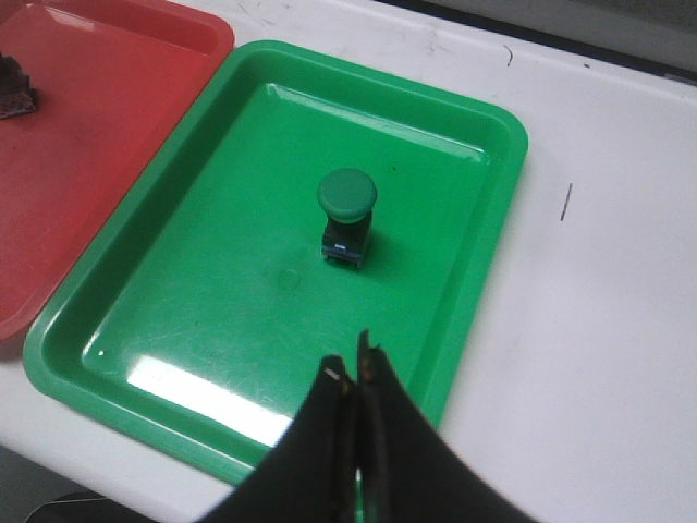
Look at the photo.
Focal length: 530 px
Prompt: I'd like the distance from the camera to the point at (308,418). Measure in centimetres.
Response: Around 8.5 cm.

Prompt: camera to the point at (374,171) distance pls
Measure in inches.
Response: Estimated at 17.2 in.

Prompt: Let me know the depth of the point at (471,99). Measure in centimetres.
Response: I'd say 43.6 cm.

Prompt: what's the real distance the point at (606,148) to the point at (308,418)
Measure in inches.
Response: Approximately 17.4 in.

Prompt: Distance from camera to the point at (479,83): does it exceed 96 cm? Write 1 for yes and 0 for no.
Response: 0

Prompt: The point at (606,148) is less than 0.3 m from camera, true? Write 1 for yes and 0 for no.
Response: 0

